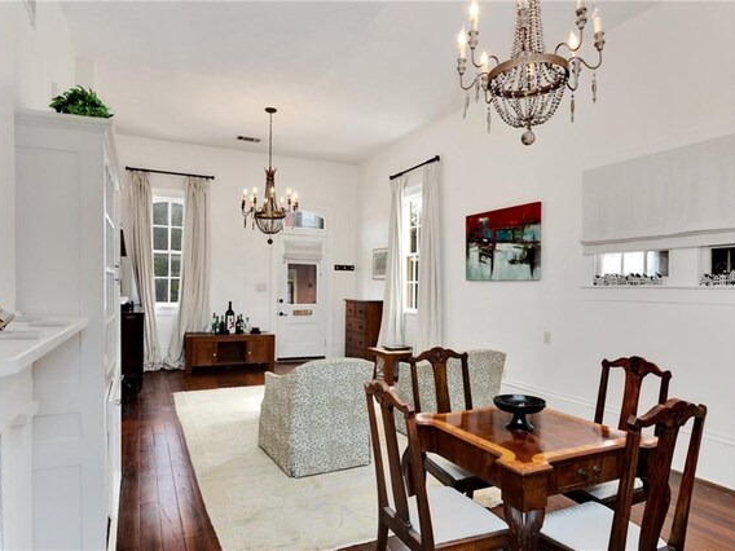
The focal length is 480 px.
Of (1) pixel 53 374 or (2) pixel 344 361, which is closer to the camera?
(1) pixel 53 374

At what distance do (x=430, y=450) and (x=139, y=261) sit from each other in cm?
602

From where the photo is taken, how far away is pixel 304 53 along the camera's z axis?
14.7ft

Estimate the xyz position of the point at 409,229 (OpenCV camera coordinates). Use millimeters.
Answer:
(621, -681, 7136)

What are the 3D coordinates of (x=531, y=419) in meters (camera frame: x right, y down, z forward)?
(0.79, 0.70, 2.34)

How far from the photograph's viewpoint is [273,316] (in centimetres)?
806

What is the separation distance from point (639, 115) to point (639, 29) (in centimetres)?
69

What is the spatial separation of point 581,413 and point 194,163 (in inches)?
252

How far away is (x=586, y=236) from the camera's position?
4.25m

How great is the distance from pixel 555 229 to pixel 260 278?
491 centimetres

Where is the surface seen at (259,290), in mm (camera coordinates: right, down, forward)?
(-1799, 247, 7955)

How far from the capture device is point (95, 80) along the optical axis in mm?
5001

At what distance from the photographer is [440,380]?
276 cm

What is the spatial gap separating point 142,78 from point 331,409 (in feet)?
13.2

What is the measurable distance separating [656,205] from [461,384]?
2.04 metres

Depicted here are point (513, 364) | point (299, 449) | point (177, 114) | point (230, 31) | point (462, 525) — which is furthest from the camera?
point (177, 114)

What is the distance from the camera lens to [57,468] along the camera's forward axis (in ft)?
6.66

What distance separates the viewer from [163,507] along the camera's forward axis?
9.32 ft

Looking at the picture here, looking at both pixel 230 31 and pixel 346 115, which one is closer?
pixel 230 31

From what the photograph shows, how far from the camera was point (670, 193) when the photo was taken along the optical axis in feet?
11.9

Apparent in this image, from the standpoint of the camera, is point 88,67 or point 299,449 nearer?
point 299,449

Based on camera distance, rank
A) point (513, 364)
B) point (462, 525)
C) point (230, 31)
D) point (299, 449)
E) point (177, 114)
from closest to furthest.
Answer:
point (462, 525) → point (299, 449) → point (230, 31) → point (513, 364) → point (177, 114)

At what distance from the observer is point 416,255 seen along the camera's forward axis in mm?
7021
